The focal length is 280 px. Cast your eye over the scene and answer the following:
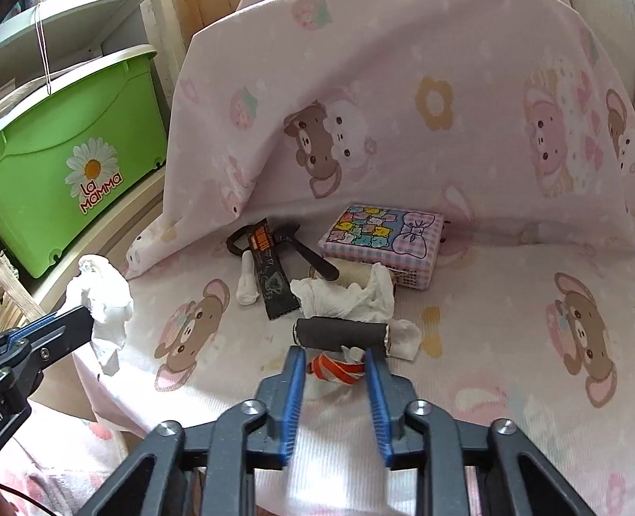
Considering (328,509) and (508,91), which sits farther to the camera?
(508,91)

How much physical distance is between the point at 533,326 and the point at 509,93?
143 mm

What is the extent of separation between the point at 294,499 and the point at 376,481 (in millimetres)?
38

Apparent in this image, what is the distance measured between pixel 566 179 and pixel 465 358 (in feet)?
0.461

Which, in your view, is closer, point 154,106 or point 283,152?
point 283,152

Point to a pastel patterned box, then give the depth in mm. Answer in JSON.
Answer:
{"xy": [382, 243], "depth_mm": 167}

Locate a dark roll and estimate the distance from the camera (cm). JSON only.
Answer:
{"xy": [340, 335], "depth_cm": 12.8}

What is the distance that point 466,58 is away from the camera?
11.8 centimetres

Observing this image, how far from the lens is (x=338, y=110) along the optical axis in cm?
17.7

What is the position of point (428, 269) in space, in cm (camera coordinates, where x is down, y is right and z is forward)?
(0.6, 6.4, 15.4)

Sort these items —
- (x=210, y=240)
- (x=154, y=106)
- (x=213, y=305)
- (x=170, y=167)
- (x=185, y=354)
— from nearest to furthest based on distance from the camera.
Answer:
(x=185, y=354) → (x=213, y=305) → (x=170, y=167) → (x=210, y=240) → (x=154, y=106)

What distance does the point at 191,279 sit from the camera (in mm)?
229

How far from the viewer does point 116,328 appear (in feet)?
0.359

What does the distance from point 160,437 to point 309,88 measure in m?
0.180

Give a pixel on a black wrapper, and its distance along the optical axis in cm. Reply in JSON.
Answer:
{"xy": [271, 279], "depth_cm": 19.4}

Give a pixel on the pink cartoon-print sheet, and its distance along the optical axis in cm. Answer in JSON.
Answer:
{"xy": [542, 386], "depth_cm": 10.0}

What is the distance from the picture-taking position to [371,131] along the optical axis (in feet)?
0.582

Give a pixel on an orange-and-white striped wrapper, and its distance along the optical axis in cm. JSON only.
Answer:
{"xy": [339, 368], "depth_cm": 12.2}

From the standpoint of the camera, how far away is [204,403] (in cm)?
13.9

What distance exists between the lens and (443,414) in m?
0.067

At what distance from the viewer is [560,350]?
0.360 ft

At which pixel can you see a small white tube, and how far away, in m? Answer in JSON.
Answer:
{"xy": [247, 283], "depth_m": 0.200}

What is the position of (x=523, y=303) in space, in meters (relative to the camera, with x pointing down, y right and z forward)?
(0.026, 0.129, 0.141)
